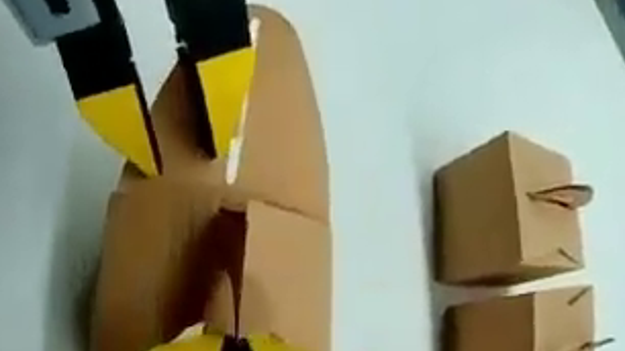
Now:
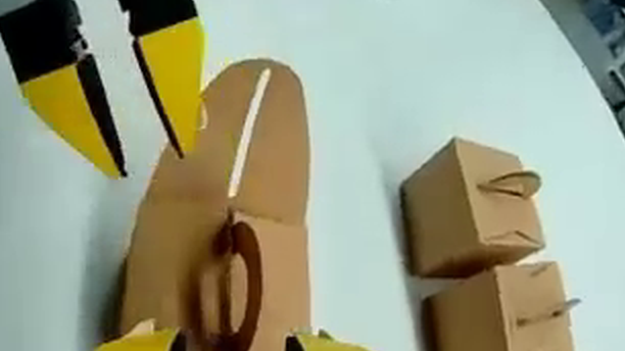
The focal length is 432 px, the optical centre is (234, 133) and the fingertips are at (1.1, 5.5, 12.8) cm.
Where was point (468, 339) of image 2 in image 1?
out of view
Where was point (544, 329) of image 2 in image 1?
out of view
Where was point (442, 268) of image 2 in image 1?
[474, 280]
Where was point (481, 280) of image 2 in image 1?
[514, 300]
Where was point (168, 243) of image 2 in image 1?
[157, 226]
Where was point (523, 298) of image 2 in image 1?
[557, 329]
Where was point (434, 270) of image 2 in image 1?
[464, 280]
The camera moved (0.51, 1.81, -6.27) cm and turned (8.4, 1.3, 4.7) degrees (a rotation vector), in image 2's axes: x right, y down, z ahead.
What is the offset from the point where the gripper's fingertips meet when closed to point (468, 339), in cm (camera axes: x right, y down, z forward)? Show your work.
In image 1: out of view, so can't triangulate
Depth by eye ~ 26.7 cm
Right of the camera ~ 17.9 cm
Down from the camera ~ 15.8 cm
From the fingertips = (right, down, depth) - fingertips = (17.9, 15.8, 26.7) - (1.1, 5.5, 12.8) = (16.8, 10.3, 13.9) cm
Would the fingertips close on that exact spot? no
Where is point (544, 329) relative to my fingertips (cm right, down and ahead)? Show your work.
In image 1: out of view, so can't triangulate
Depth by eye ~ 24.0 cm
Right of the camera ~ 23.5 cm
Down from the camera ~ 14.9 cm
From the fingertips = (right, down, depth) - fingertips = (23.5, 14.9, 24.0) - (1.1, 5.5, 12.8) = (22.4, 9.4, 11.2) cm
Would the fingertips close on that exact spot? no
